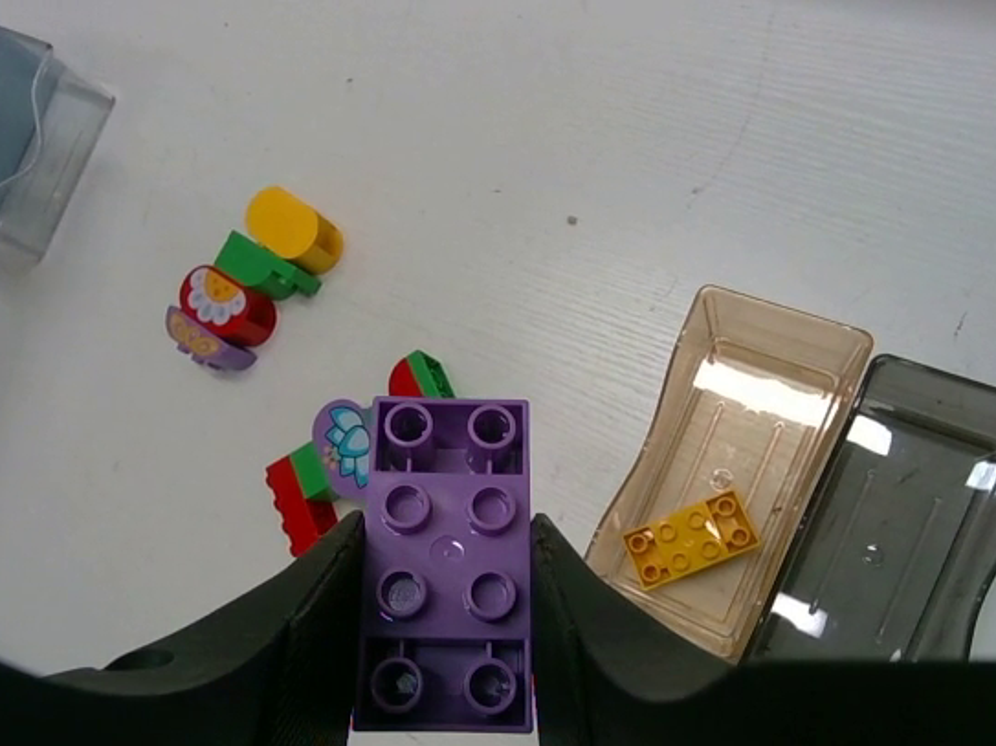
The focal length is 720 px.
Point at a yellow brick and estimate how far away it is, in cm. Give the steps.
Pixel: (692, 536)
Endpoints: (633, 565), (748, 516)
Apparent size = sqrt((748 - 633)**2 + (565 - 516)**2) = 125 px
Actual size ~ 6.3 cm
Depth = focal length * actual size / apparent size = 720 * 6.3 / 125 = 36.3 cm
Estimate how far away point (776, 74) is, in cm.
40.7
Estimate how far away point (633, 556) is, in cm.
37.8
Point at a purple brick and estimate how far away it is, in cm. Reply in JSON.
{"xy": [442, 541], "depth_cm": 13.4}
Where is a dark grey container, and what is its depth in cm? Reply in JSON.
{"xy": [938, 532], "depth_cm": 34.8}
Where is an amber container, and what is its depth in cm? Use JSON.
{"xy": [752, 422], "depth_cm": 38.6}
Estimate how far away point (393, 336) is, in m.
0.471
